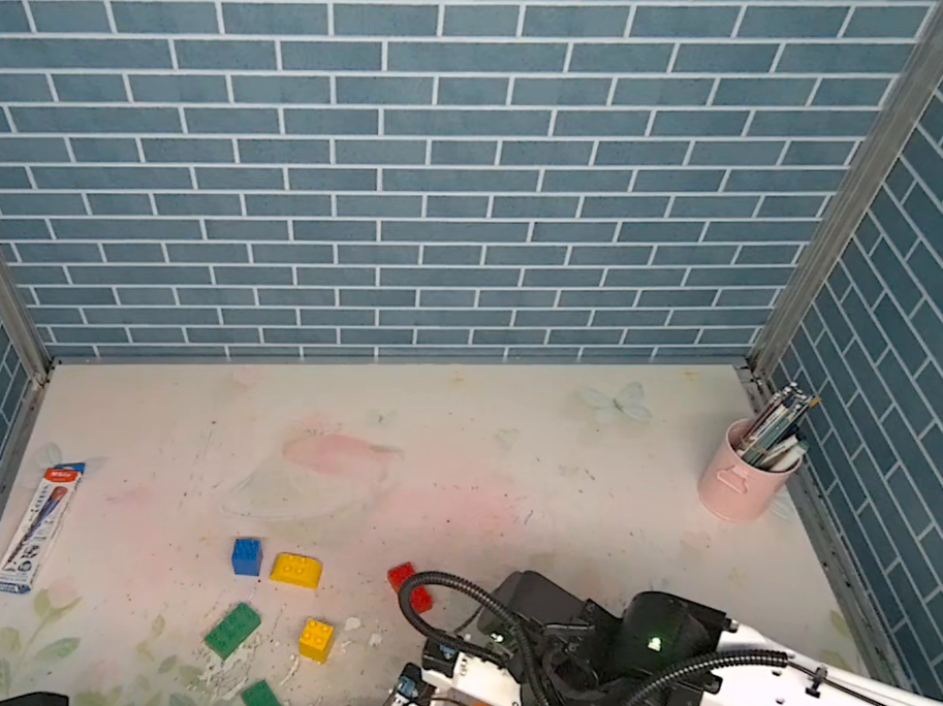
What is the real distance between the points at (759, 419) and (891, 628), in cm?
32.2
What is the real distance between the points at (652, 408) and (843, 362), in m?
0.263
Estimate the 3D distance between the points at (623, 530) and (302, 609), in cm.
44.7
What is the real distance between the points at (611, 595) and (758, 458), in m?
0.268
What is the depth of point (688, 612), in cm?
52.8
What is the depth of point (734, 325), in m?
1.228
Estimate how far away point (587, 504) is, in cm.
107.3
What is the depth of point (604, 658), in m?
0.560
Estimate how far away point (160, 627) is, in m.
0.947
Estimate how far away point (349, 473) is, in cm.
109.9
